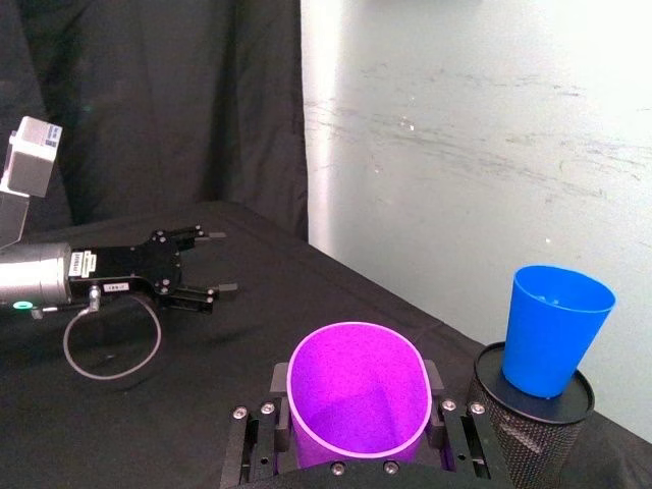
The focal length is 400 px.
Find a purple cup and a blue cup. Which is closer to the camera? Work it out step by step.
Purple cup: at (359, 387), depth ~ 17.0 cm
Blue cup: at (553, 354), depth ~ 26.6 cm
Compare the depths: 17.0 < 26.6
Closer to the camera: purple cup
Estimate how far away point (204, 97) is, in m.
0.81
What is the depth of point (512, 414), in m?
0.28
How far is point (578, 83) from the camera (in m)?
0.59
